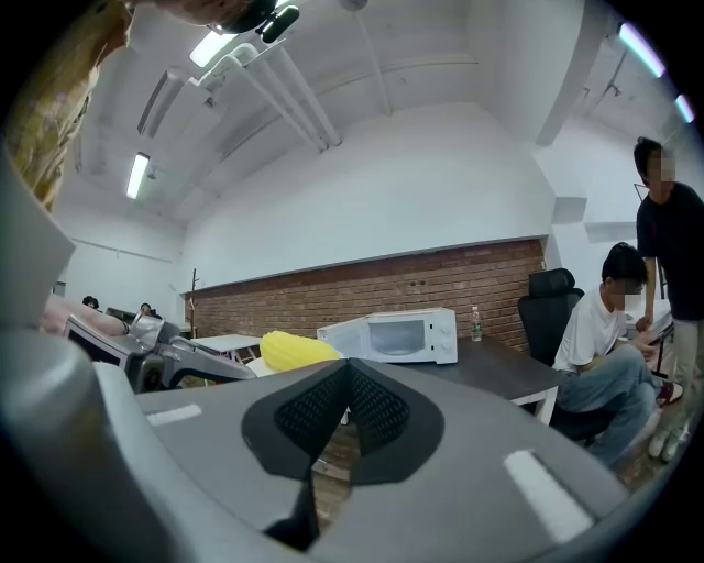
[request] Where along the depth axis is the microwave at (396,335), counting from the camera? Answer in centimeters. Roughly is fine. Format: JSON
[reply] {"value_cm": 80}
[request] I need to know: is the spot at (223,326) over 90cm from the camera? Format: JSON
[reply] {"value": true}
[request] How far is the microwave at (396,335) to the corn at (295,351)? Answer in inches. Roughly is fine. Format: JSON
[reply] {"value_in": 27}
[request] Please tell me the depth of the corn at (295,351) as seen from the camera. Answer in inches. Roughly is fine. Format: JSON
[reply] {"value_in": 8}
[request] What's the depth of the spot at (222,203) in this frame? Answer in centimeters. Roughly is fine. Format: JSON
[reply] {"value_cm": 225}
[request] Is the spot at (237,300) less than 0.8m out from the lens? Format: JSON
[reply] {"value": false}
